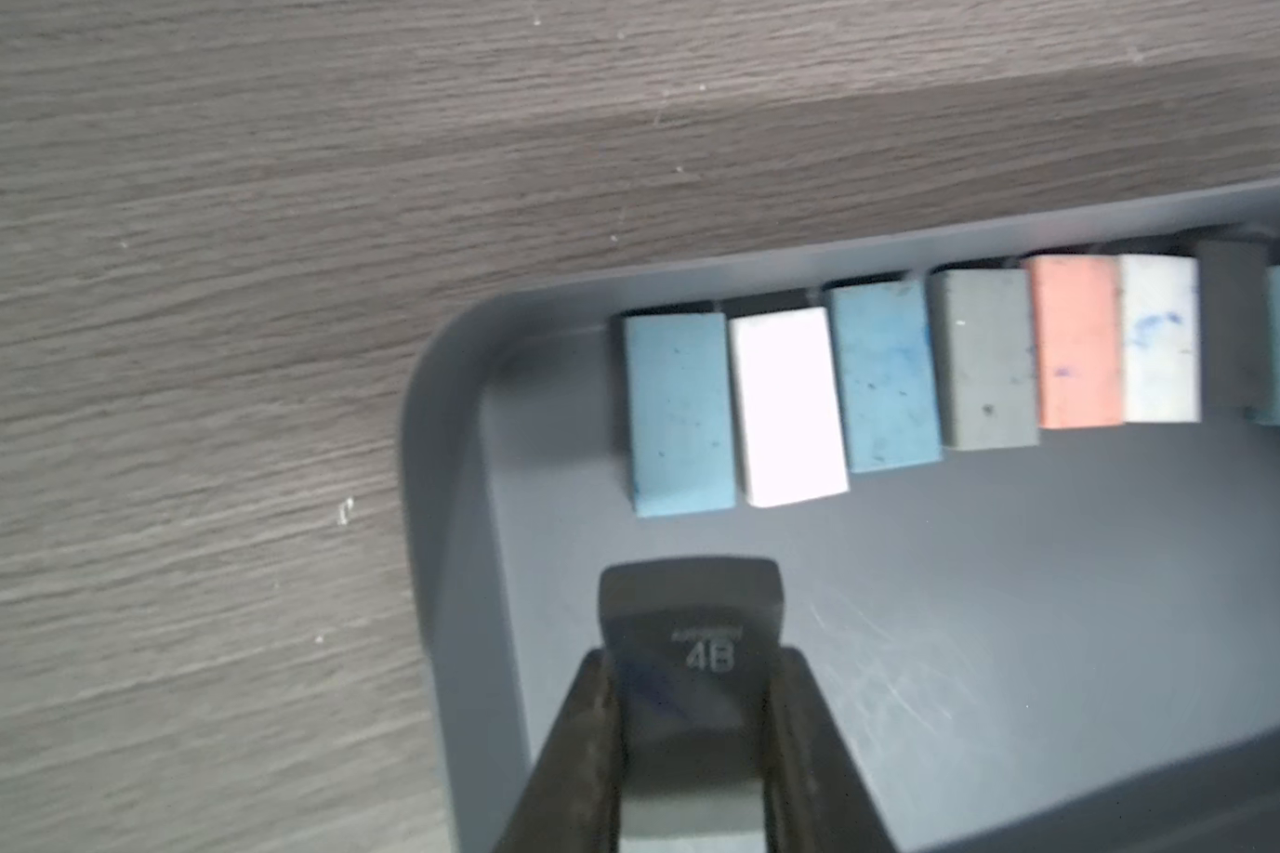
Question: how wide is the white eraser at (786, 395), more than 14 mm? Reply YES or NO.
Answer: YES.

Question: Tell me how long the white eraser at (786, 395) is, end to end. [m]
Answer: Around 0.044 m.

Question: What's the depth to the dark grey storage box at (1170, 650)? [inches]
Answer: Around 7.4 in.

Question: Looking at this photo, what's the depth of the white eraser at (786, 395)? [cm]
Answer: Around 15.2 cm.

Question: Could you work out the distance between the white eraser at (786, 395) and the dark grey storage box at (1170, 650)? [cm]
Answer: Around 14.7 cm.

